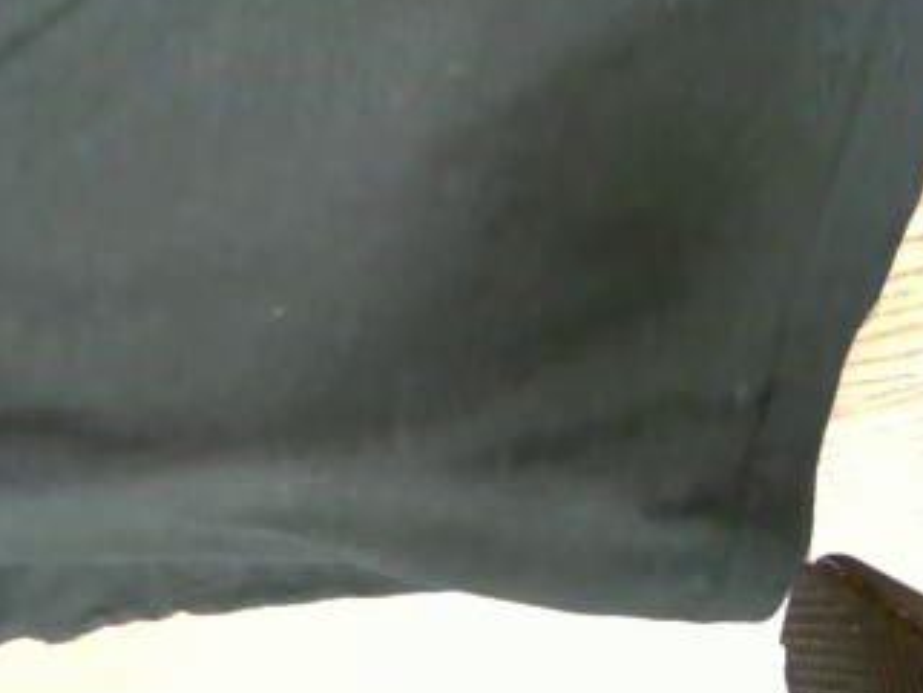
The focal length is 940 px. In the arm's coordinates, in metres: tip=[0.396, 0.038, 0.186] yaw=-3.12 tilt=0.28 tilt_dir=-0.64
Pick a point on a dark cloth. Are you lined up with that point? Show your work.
Dark cloth: at (179, 173)
Spot straight below the gripper: (494, 216)
Error right in the picture ≈ -0.101 m
Error up in the picture ≈ 0.008 m
Picture right, in the arm's axes = (cos(yaw), sin(yaw)) = (cos(-3.12), sin(-3.12)) = (-1.000, -0.022)
Picture up, in the arm's axes = (-sin(yaw), cos(yaw)) = (0.022, -1.000)
Move = error right · picture right + error up · picture up = -0.101 · (-1.000, -0.022) + 0.008 · (0.022, -1.000) = (0.101, -0.006) m
Goal = tip + move = (0.396, 0.038) + (0.101, -0.006) = (0.497, 0.032) m
Length of the move = √(0.101² + (-0.006)²) = 0.101 m
Lined up (within 0.02 m)? 0.101 ≥ 0.02, so no
